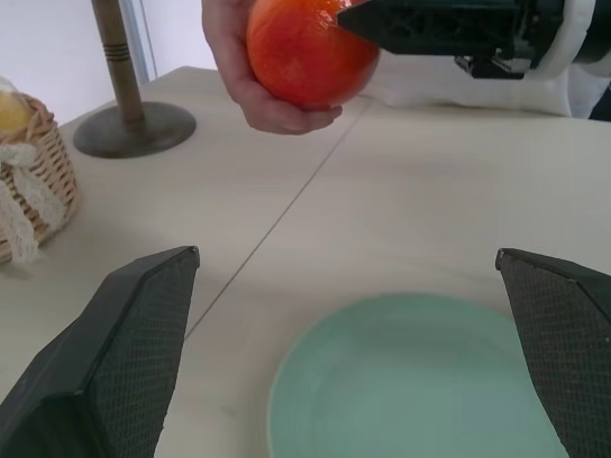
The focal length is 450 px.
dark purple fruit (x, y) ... Dark purple fruit not visible
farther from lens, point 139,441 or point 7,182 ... Point 7,182
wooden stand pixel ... 118,70
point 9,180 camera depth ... 35 centimetres
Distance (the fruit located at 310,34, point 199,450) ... 24 centimetres
